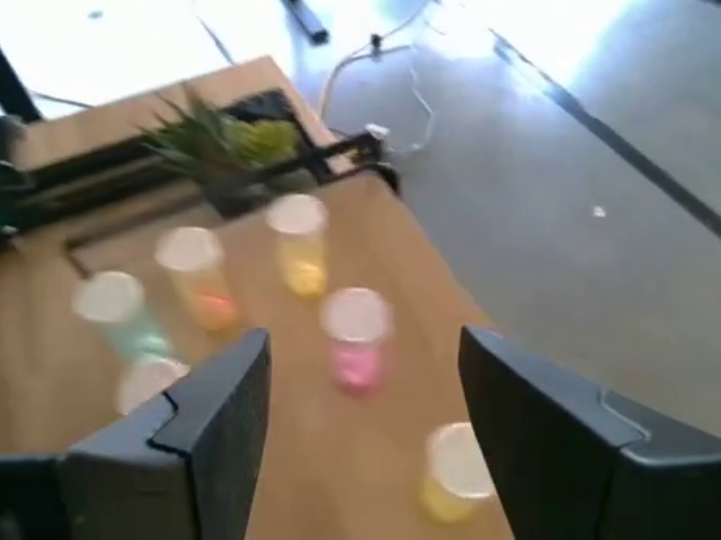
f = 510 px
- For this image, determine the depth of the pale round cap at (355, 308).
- About 8 in from the camera.
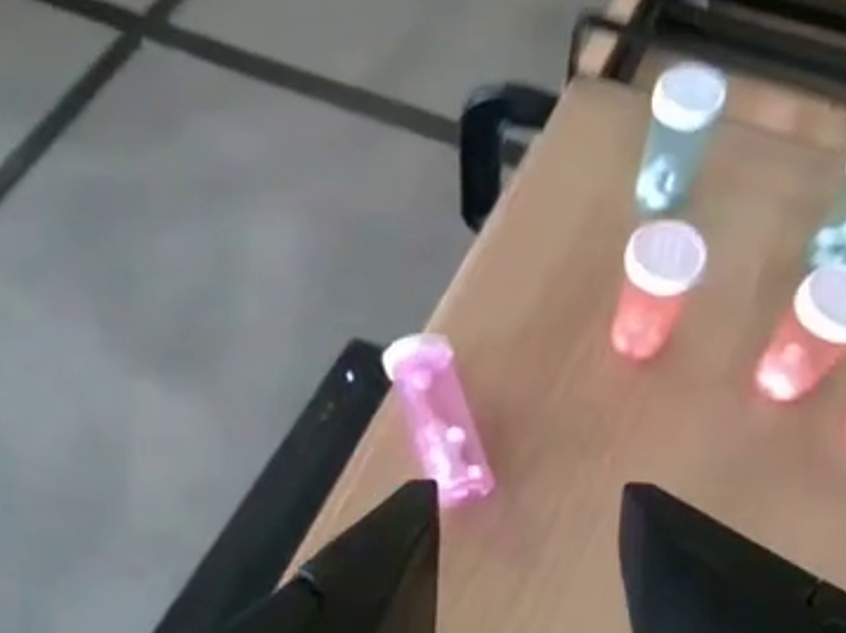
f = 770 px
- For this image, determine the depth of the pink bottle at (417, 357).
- About 11 in from the camera.
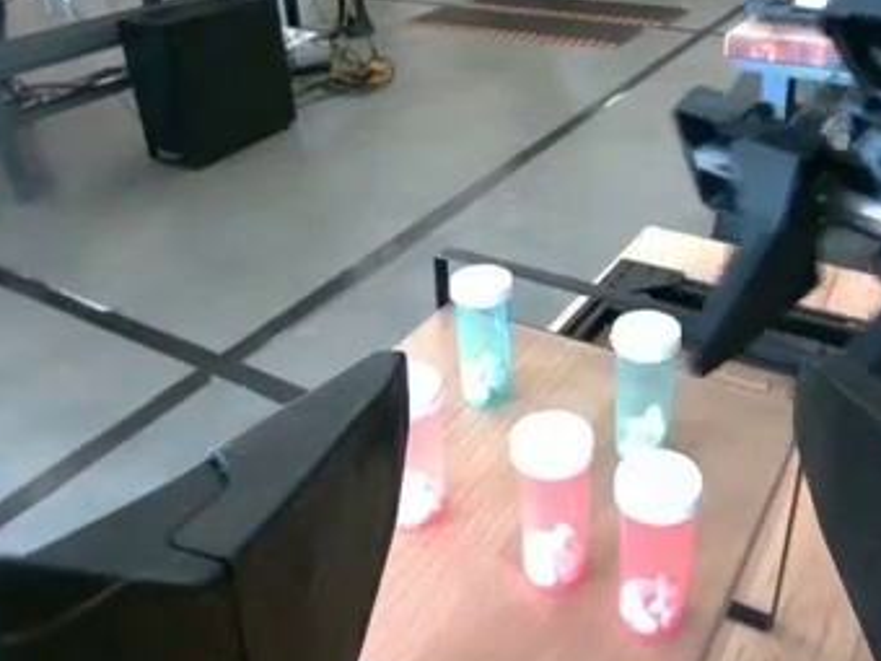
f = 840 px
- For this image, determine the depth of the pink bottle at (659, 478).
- About 10 in from the camera.
